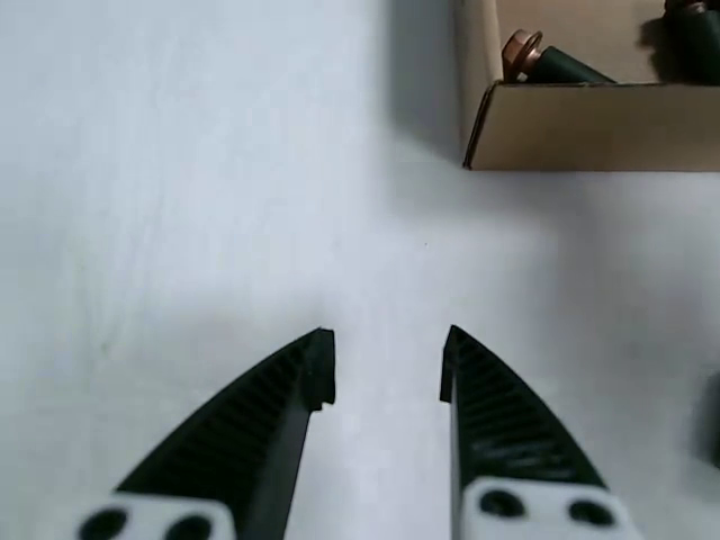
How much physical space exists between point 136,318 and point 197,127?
0.085 m

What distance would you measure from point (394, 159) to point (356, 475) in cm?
12.1

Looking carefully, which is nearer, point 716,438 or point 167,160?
point 716,438

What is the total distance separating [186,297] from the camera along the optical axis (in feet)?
0.620

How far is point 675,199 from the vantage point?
198 millimetres

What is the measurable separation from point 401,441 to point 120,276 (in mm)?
120

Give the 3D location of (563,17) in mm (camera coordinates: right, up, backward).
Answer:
(90, 113, -228)

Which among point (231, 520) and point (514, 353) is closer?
point (231, 520)

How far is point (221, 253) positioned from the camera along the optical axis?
0.640ft

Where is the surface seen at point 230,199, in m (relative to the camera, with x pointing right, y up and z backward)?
(-0.052, 0.028, -0.203)

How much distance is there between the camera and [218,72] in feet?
0.744

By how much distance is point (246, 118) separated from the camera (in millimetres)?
217

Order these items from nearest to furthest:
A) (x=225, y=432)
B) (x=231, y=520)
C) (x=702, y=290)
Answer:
(x=231, y=520)
(x=225, y=432)
(x=702, y=290)

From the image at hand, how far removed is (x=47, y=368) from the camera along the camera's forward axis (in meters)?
0.181

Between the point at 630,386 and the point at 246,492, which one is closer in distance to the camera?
the point at 246,492

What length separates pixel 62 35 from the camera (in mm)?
238

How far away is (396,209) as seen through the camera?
200 millimetres

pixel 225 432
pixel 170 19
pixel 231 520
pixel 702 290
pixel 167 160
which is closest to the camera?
pixel 231 520

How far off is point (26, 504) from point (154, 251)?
0.094 m

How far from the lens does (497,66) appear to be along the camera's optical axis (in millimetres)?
155

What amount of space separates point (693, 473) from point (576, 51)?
0.558 ft

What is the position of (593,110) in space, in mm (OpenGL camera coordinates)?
(75, 51, -163)

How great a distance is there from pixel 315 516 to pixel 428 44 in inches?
7.75
